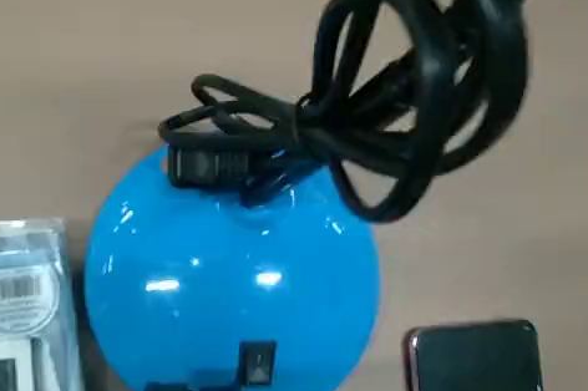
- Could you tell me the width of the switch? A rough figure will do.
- 14 millimeters.
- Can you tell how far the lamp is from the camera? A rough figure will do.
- 219 millimeters.
